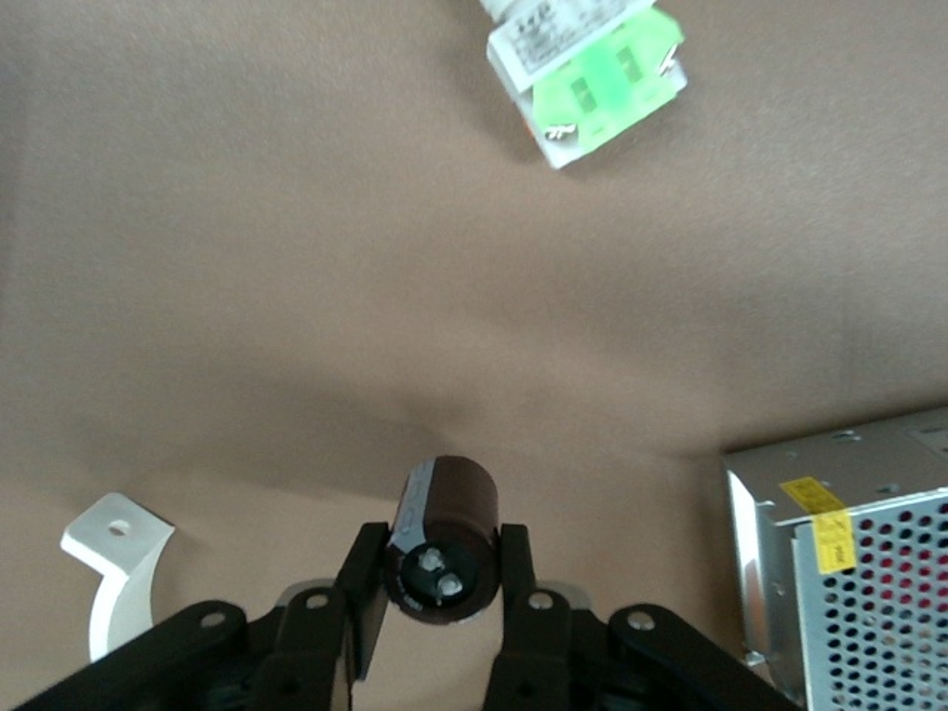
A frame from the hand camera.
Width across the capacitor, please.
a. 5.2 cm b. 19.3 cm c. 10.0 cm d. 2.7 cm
d.
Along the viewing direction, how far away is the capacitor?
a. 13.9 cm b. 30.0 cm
a.
